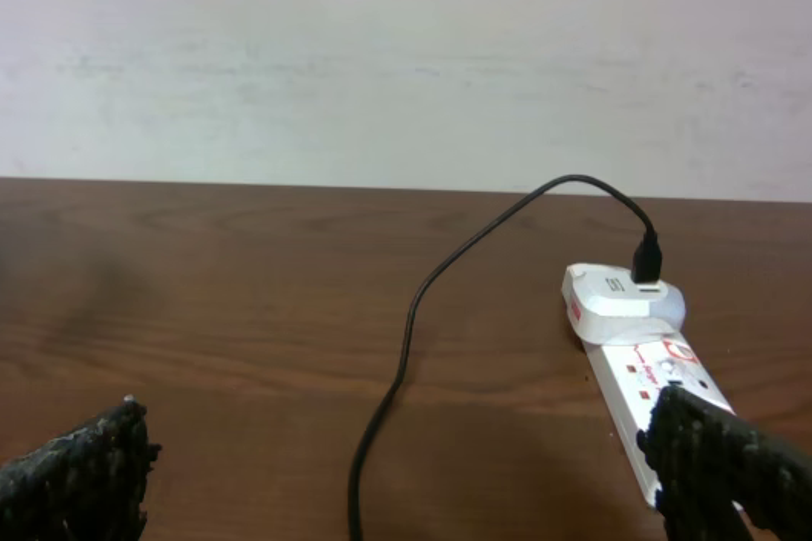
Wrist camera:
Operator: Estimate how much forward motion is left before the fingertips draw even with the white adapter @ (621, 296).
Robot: about 213 mm
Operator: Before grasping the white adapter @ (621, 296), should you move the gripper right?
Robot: yes
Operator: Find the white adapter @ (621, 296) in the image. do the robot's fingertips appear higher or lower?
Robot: lower
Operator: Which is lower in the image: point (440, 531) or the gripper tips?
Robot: point (440, 531)
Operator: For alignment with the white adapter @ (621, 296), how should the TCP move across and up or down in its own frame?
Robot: right by 151 mm / down by 82 mm
